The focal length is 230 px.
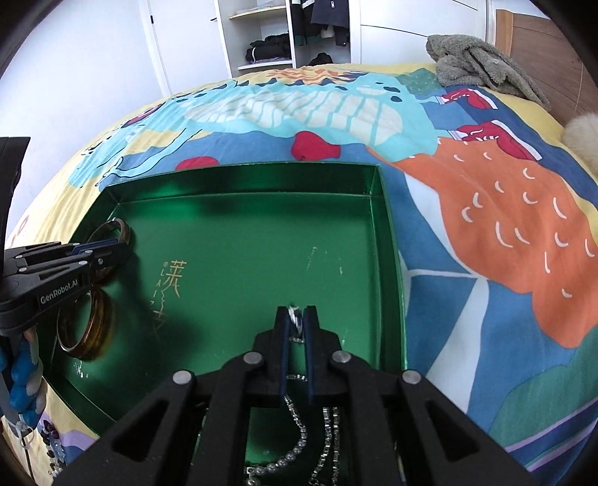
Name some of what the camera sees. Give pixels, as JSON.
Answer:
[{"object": "open wardrobe", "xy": [291, 34]}, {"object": "small silver ring", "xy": [295, 317]}, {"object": "amber bangle", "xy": [90, 325]}]

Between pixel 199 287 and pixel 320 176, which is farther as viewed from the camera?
pixel 320 176

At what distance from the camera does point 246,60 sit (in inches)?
42.26

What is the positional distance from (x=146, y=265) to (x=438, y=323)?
21.5cm

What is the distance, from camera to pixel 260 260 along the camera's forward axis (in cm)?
15.6

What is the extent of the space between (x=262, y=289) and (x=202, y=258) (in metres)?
0.06

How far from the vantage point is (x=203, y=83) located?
5.129 ft

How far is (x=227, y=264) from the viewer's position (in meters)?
0.16

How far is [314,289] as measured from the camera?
5.53 inches

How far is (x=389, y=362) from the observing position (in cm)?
9.7

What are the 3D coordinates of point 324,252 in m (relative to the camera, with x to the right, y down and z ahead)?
(0.019, 0.000, 0.155)

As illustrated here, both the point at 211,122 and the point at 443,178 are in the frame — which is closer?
the point at 443,178

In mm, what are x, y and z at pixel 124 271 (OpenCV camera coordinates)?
(-153, 18, 162)

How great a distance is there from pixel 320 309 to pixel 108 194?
0.27 meters

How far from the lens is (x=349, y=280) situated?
141 millimetres

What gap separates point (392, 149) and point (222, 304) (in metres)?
0.22

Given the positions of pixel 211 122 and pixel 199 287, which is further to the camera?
pixel 211 122

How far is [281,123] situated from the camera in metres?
0.26
